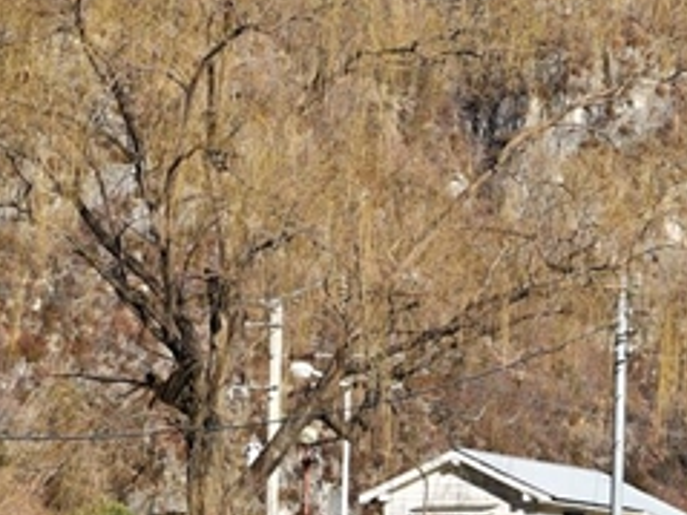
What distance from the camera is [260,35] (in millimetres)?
32901

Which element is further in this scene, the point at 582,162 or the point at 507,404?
the point at 507,404

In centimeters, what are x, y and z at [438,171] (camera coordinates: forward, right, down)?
(3417, 131, -120)

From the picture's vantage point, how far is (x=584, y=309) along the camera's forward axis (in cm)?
3315

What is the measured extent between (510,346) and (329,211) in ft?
10.3

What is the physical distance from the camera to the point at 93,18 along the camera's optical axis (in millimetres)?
32618

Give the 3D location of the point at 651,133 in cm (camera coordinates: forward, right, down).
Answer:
(3397, 426, -172)

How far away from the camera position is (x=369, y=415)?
1312 inches

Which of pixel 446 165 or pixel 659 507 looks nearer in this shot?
pixel 446 165

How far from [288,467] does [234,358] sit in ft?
88.4

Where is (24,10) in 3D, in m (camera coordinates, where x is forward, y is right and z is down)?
(32.49, -4.16, -3.23)

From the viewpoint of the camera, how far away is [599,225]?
1310 inches

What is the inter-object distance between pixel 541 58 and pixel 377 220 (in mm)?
3256

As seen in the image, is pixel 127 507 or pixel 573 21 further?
pixel 127 507

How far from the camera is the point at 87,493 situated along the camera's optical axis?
4090 cm

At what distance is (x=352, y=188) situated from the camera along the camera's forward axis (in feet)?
107

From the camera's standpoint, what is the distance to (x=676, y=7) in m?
34.0

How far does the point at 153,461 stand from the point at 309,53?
12.8 meters

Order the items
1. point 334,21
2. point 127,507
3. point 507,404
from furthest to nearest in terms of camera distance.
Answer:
point 127,507 > point 507,404 > point 334,21

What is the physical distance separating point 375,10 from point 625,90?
140 inches

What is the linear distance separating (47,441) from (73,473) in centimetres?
135

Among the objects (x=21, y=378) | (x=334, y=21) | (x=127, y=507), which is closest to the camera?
(x=334, y=21)

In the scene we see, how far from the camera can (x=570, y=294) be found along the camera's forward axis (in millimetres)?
33130
